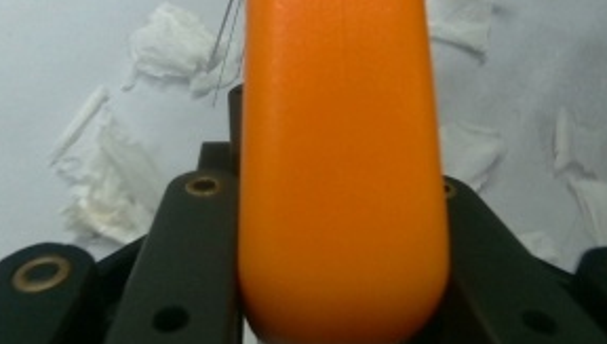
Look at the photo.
[request] Camera distance of the spot at <355, 115>? Use meters. Tell me briefly.
[reply] Roughly 0.068 meters.
[request] How far does the camera sit from the spot at <441, 235>? Use meters. Answer in a sentence.
[reply] It's 0.067 meters away.
[request] The spot at <258, 307> to the spot at <325, 193>, how far? Use meters. Tell me briefly.
[reply] Approximately 0.018 meters.
